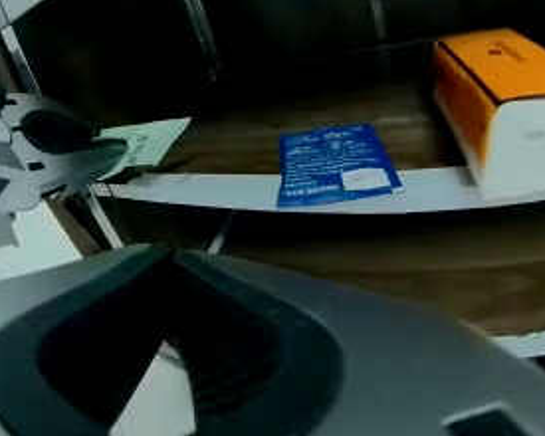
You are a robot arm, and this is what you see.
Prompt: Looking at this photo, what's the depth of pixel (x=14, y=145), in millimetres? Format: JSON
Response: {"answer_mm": 141}

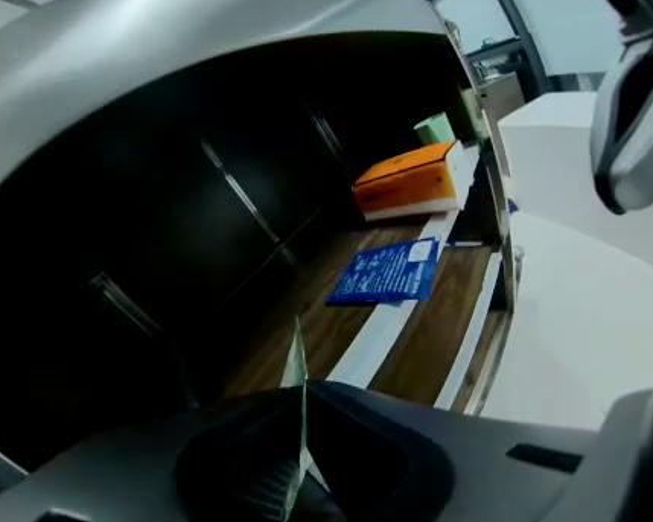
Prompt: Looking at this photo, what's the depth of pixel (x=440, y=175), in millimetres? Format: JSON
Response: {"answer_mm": 261}

